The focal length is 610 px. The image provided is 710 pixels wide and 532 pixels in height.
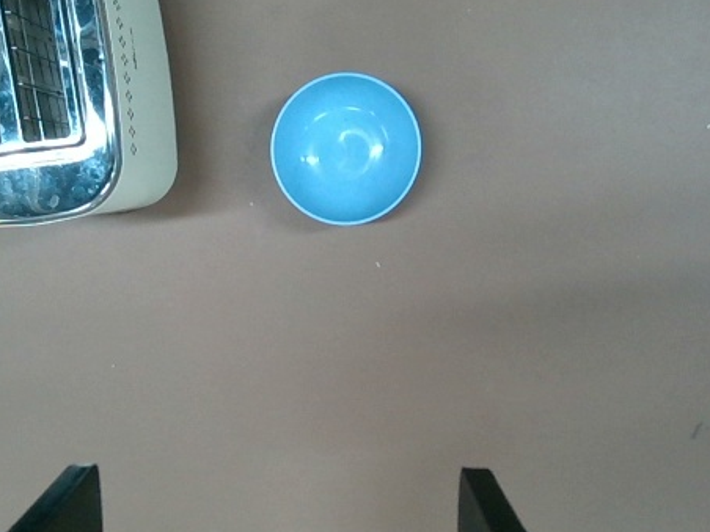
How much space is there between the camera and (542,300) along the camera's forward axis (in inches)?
24.56

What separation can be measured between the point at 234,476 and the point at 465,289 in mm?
316

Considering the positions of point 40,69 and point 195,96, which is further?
point 195,96

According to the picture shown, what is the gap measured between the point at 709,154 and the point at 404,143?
29.7cm

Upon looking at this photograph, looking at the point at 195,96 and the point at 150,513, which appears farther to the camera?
the point at 150,513

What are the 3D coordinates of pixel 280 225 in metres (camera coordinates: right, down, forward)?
(-0.076, -0.041, 0.612)

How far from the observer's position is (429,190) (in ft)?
1.998

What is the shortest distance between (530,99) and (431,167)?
0.371 ft

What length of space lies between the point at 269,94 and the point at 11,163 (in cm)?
25.6

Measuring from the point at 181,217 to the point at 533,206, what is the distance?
35.1cm

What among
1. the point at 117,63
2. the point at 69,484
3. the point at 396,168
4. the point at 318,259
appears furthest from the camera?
the point at 318,259

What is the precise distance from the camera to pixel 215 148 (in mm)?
600

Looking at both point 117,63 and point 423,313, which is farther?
point 423,313

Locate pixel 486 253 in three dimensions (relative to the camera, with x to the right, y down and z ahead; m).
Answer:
(0.130, -0.012, 0.617)

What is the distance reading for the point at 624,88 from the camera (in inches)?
23.48

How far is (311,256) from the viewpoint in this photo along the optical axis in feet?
2.022

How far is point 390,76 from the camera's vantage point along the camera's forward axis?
0.594m

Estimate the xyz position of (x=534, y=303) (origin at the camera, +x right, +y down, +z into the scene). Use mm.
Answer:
(180, 38, 624)

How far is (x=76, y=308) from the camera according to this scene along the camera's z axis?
61.8cm

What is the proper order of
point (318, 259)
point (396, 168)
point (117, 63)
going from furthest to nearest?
point (318, 259), point (396, 168), point (117, 63)

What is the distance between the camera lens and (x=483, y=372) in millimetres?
633

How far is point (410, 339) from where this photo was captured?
62.8 cm

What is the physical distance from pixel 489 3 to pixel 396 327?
0.324m
